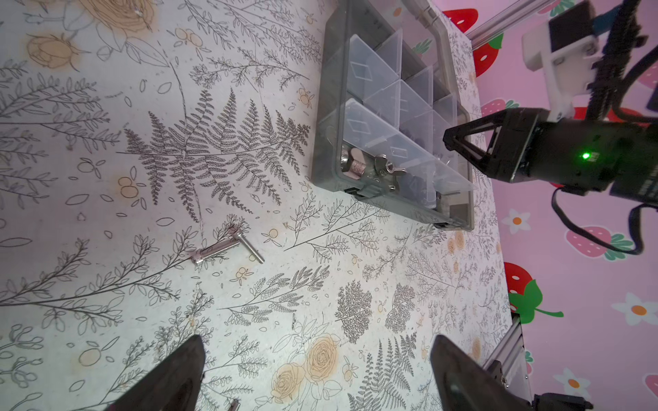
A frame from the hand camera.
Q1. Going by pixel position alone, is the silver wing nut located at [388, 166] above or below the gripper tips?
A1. above

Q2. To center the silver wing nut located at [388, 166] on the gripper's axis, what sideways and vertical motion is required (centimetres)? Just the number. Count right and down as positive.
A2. (+8.9, +0.0)

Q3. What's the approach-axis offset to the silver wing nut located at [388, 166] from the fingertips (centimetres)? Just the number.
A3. 23.8

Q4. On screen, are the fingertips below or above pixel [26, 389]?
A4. above

